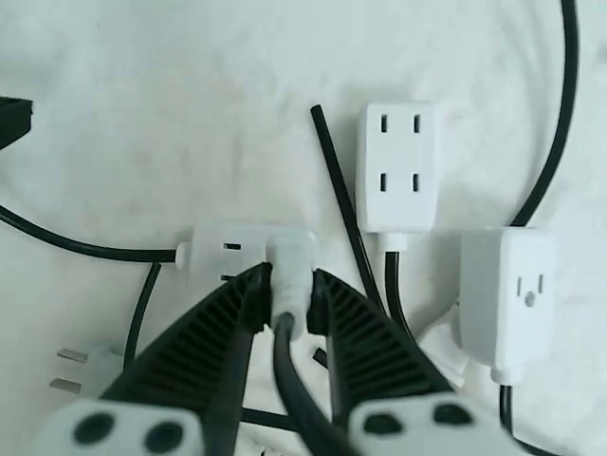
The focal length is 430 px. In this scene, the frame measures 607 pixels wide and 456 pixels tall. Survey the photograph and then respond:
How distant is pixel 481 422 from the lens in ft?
0.241

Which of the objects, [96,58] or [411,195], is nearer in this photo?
[411,195]

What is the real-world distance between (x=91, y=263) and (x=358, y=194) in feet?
0.396

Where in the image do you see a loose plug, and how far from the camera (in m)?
(96, 365), 0.185 m

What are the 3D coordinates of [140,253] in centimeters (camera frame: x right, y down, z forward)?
(-6.8, 1.3, 18.6)

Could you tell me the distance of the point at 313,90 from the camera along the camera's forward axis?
189mm

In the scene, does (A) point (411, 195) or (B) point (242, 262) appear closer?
(A) point (411, 195)

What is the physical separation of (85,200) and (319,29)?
128 mm

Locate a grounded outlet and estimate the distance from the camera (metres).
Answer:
(507, 290), 0.148 metres

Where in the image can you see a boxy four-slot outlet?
[398, 166]

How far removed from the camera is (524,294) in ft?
0.494

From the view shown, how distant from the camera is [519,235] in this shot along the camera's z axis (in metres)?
0.148

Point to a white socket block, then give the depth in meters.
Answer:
(220, 255), 0.187 meters

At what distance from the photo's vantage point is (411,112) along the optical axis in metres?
0.161

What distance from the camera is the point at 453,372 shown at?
6.66 inches

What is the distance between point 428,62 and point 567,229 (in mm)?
90

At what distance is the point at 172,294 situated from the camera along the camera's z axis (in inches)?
7.42

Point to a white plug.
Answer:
(291, 255)

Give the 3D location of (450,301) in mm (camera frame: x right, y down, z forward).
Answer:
(64, 33, 180)

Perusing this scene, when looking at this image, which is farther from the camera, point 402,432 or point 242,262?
point 242,262

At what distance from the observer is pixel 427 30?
0.184 m

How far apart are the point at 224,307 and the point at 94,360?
106 mm
